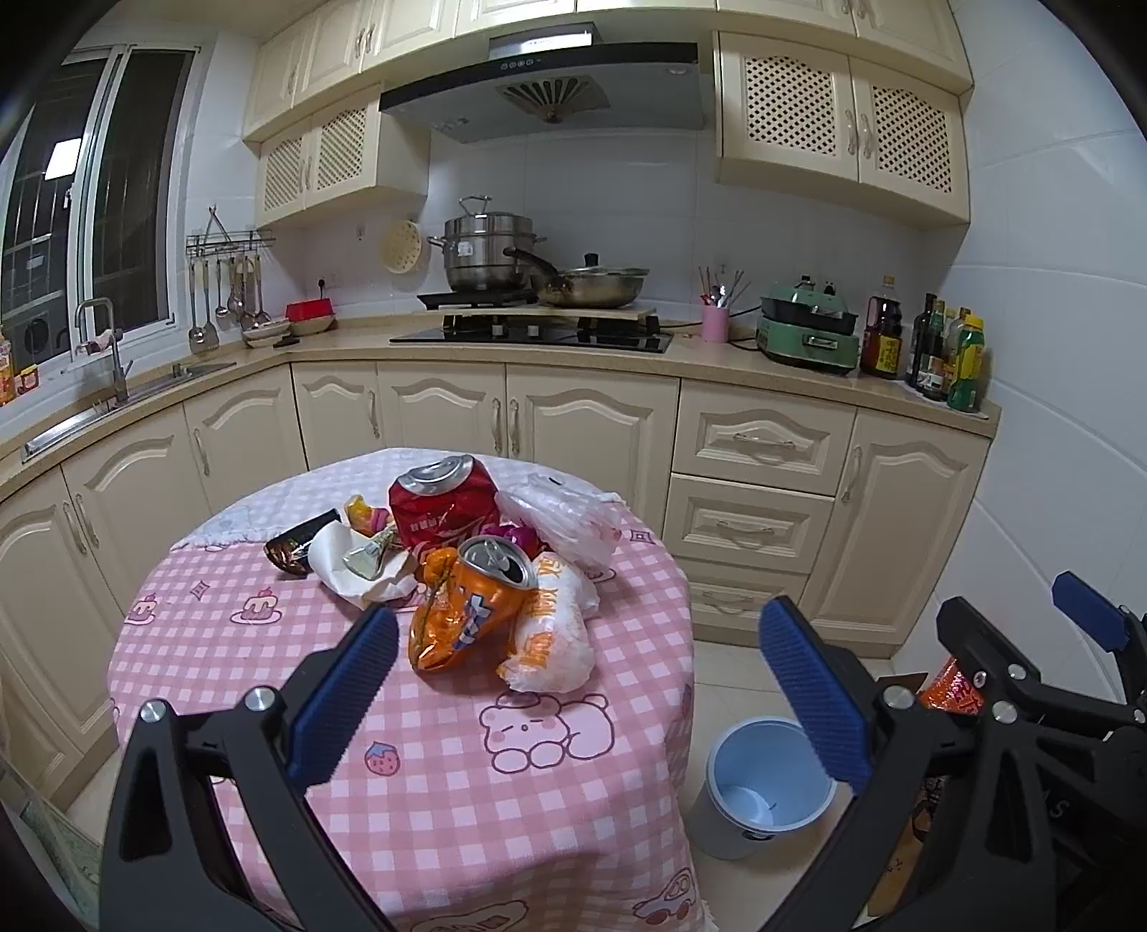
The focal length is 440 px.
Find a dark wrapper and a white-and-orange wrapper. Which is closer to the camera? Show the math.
Dark wrapper: at (298, 545), depth ≈ 37.1 cm
White-and-orange wrapper: at (549, 631), depth ≈ 26.2 cm
Depths: 26.2 < 37.1
Closer to the camera: white-and-orange wrapper
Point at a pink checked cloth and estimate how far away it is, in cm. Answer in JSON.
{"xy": [445, 775], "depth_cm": 20.3}
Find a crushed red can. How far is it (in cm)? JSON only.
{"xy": [445, 502], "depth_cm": 36.6}
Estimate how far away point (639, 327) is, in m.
1.200
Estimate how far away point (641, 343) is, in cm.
108.7
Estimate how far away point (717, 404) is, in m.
0.917
